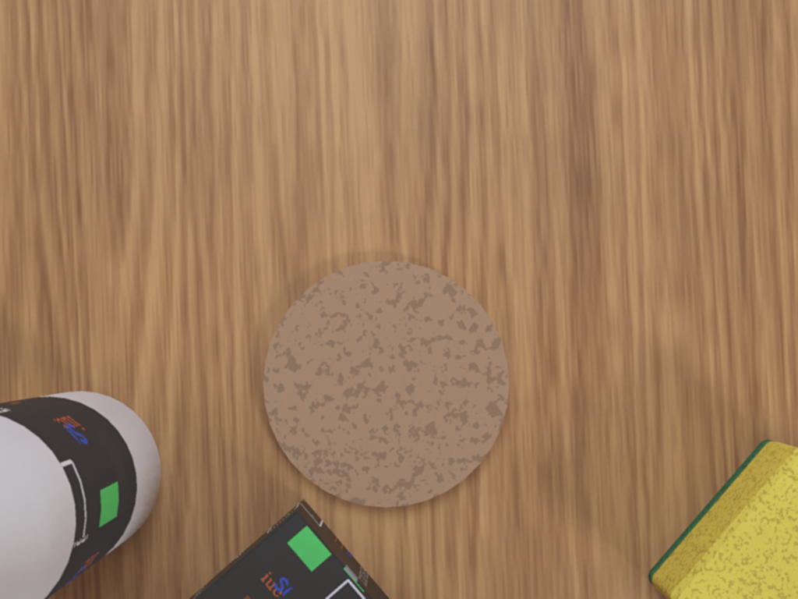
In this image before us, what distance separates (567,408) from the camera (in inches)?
17.21

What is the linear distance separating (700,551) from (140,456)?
0.194 meters

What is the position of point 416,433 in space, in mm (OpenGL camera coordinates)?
(6, -49, -433)

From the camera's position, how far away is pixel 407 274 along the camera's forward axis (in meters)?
0.435

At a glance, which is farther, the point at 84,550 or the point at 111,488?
the point at 111,488

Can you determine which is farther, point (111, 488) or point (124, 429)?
point (124, 429)

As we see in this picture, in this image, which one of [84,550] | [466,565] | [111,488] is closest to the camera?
[84,550]

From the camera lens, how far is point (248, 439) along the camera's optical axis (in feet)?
1.433

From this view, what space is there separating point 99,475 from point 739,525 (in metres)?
0.209

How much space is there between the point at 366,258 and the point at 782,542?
175 mm

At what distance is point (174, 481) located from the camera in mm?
436

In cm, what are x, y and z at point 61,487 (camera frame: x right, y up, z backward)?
(-8.9, -5.0, -31.4)

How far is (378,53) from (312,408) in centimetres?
13.4

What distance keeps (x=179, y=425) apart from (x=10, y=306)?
0.251 ft

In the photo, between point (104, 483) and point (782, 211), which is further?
point (782, 211)

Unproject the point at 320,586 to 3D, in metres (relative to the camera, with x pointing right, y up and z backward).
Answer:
(-0.027, -0.098, -0.405)

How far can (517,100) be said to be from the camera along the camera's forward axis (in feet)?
1.446

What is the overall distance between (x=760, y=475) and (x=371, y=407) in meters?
0.139

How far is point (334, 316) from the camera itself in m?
0.434

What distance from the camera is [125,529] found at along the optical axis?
1.302 ft

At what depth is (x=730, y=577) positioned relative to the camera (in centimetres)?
39.6

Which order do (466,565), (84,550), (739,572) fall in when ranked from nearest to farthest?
(84,550) < (739,572) < (466,565)

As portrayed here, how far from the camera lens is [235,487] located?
43.6 centimetres
